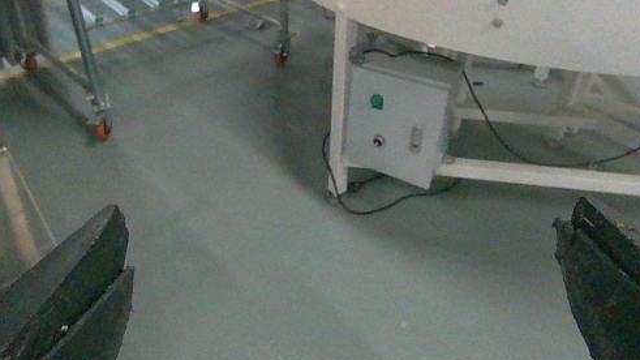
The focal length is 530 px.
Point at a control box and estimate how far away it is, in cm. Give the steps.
Pixel: (399, 123)
Edges: (386, 173), (409, 55)
Size in the image = √((409 − 386)² + (173 − 55)²) = 120 px
Real size ≈ 33.2 cm
Distance = focal length × real size / size in the image = 530 × 33.2 / 120 = 146.6 cm
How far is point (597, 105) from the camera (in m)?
1.817
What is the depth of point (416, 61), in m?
1.363
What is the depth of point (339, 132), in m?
1.471
